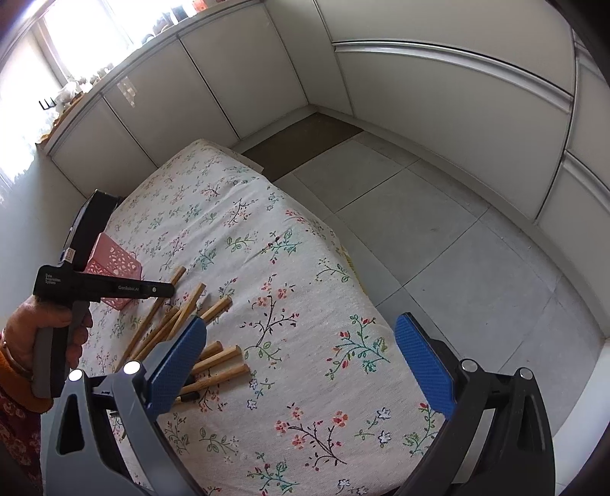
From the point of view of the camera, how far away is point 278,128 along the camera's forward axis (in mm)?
1073

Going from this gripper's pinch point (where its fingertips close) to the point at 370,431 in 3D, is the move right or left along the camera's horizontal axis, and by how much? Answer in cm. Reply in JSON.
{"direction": "right", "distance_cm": 4.5}

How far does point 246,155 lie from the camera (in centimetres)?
108.6

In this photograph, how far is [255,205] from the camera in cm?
29.4

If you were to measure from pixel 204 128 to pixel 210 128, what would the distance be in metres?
0.027

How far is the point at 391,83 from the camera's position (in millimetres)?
501

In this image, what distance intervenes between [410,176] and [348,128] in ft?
1.416

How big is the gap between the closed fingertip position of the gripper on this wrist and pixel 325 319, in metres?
0.054

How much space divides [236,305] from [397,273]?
40.1 cm

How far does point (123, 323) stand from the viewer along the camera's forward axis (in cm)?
27.4

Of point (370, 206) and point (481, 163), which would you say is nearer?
point (481, 163)

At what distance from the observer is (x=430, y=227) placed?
0.532 meters

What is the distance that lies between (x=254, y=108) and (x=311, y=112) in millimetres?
312

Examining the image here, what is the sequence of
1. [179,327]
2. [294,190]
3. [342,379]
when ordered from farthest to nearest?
[294,190] > [179,327] > [342,379]

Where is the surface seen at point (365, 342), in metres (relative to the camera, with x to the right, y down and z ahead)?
(0.046, 0.064, 0.156)

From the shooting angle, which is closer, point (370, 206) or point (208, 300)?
point (208, 300)

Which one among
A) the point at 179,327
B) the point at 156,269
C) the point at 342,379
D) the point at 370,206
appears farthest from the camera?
the point at 370,206

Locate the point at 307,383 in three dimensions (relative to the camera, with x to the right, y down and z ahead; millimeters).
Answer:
(5, 96, 154)

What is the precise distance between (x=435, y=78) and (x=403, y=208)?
36.5 cm

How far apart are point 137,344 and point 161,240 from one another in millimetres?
182

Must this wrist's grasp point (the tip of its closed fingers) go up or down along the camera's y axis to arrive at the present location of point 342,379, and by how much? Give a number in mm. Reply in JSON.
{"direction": "down", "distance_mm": 52}

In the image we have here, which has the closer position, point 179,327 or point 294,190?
point 179,327

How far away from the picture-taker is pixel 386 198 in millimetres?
633

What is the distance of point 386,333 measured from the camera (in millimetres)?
162

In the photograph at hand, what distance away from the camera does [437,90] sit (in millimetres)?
384

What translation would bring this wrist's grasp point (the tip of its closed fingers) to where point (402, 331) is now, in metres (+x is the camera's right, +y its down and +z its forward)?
(0.047, 0.001, -0.028)

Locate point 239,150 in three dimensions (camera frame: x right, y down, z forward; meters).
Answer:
(-0.303, -0.507, 1.058)
